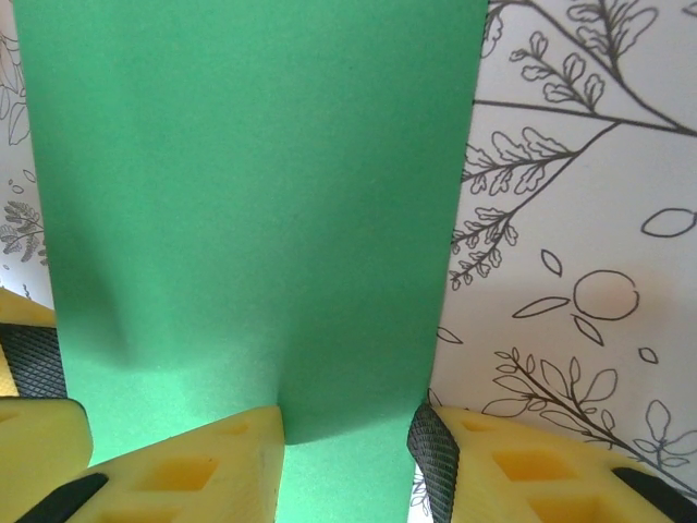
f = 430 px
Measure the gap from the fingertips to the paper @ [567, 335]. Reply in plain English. The paper @ [567, 335] sits 4.8 cm from the gripper's fingertips.
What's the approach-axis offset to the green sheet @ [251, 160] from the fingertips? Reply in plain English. Only counting the approach direction, the green sheet @ [251, 160] is forward of the fingertip plane by 1.3 cm.
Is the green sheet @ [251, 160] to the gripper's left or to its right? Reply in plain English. The green sheet @ [251, 160] lies to the gripper's left.
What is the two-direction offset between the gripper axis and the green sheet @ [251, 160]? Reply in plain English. The sideways and vertical offset from the gripper's axis to the green sheet @ [251, 160] is 2.0 cm to the left and 5.5 cm up.
